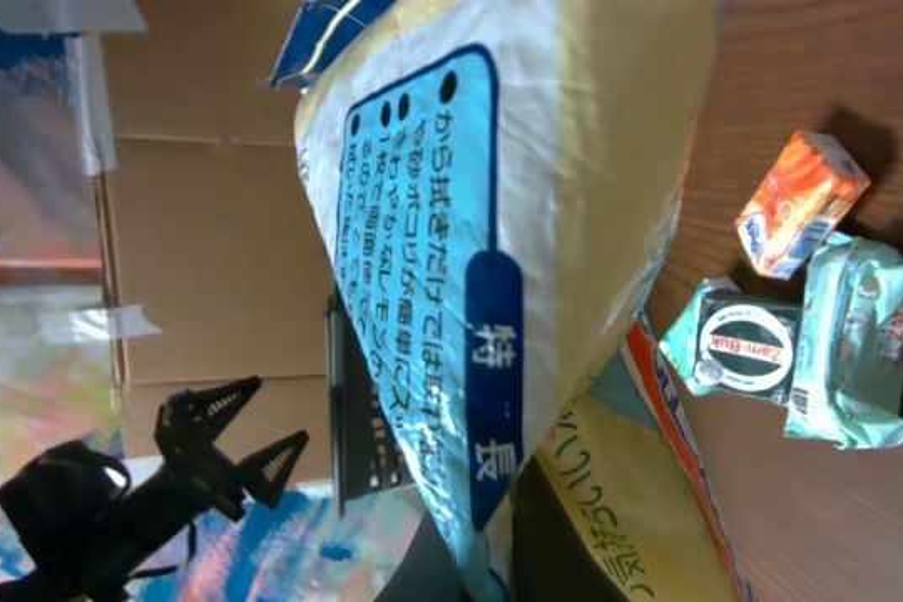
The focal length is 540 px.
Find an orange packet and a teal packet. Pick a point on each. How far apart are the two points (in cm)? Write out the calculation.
Orange packet: pixel (815, 183), depth ≈ 29.1 cm
Teal packet: pixel (845, 395), depth ≈ 27.3 cm
Difference in the image plane ≈ 11.2 cm
Depth difference = 29.1 − 27.3 = 1.8 cm
Distance = √(difference in the image plane² + depth difference²) = √(11.2² + 1.8²) = 11.3 cm
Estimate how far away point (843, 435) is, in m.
0.277
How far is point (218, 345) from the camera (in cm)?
89.8
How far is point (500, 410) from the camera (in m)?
0.069
